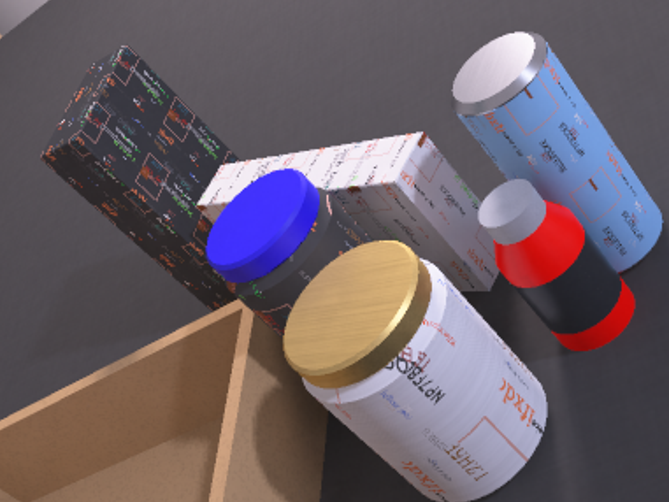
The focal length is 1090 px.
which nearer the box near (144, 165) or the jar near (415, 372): jar
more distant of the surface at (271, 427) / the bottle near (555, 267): surface at (271, 427)
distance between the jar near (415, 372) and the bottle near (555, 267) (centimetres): 9.3
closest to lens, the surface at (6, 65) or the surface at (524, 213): surface at (524, 213)
